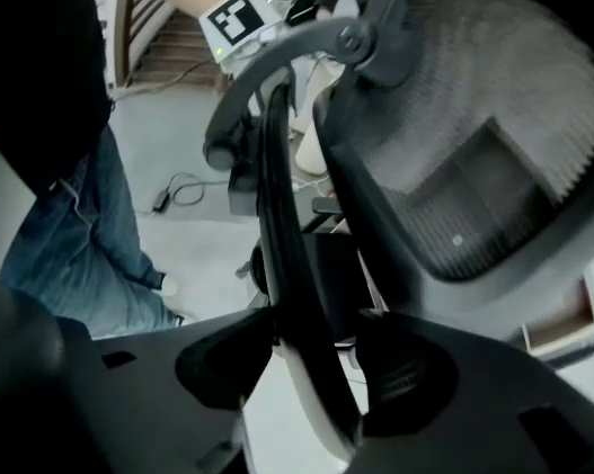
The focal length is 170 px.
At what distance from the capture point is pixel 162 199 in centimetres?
78.9

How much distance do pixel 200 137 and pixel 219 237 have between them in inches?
31.83

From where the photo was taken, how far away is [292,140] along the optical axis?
1.413 m

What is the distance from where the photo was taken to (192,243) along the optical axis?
1033 millimetres

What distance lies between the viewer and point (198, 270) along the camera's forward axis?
38.65 inches

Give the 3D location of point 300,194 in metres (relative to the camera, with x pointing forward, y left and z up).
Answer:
(1.133, -0.021, 0.292)

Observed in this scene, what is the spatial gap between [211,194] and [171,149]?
55.1 cm

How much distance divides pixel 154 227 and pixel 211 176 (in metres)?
0.453

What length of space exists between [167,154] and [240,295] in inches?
42.26

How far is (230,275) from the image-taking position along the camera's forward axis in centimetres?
102.4

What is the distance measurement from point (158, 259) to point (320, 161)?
1280 mm

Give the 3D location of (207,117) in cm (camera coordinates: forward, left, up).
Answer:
(124.1, 81.8, 105.2)

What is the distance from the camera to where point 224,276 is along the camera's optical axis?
101.2 cm

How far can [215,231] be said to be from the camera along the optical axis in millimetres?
949

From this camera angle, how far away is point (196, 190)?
2.976 feet

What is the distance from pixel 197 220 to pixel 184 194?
20.1cm

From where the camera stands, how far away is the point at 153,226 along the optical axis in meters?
0.806

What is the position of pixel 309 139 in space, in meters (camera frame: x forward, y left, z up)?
(1.082, -0.079, 0.688)
